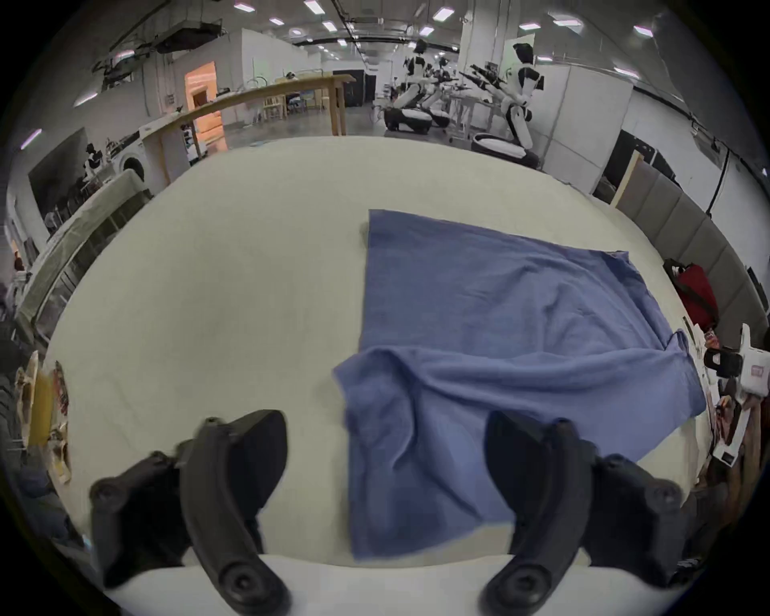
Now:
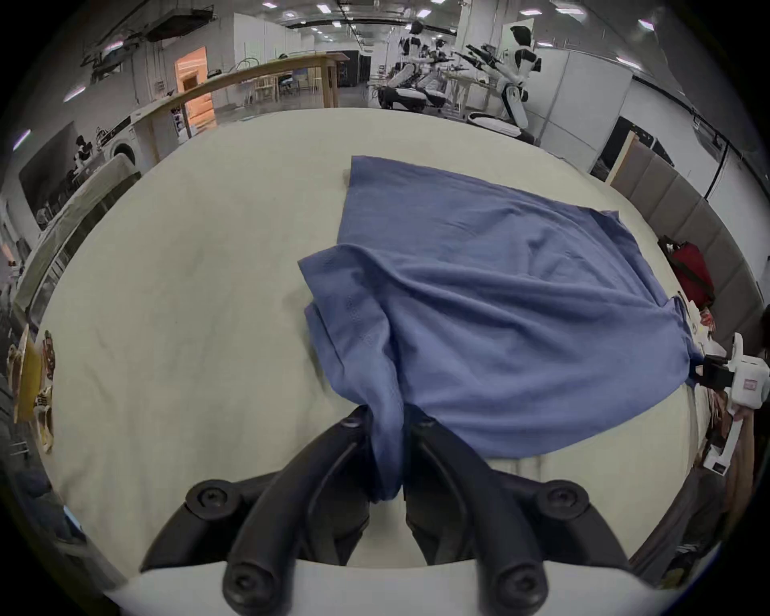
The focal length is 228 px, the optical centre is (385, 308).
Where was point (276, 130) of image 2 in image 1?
[287, 164]
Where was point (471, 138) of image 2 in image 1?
[482, 174]
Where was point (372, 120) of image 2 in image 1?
[384, 155]
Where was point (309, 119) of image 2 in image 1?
[320, 152]
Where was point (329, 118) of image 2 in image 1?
[341, 152]
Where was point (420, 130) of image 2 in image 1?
[433, 168]
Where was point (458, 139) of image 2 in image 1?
[471, 177]
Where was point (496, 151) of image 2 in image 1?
[508, 188]
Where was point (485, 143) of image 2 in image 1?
[497, 178]
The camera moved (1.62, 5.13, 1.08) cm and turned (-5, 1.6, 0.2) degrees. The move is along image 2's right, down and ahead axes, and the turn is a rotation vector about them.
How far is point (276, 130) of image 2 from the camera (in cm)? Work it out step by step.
Match in image 1: (287, 164)
Lens distortion: too large to triangulate
Depth by eye ~ 42.4 cm
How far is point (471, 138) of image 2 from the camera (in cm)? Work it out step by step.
Match in image 1: (482, 174)
Lens distortion: too large to triangulate
Depth by eye ~ 47.5 cm
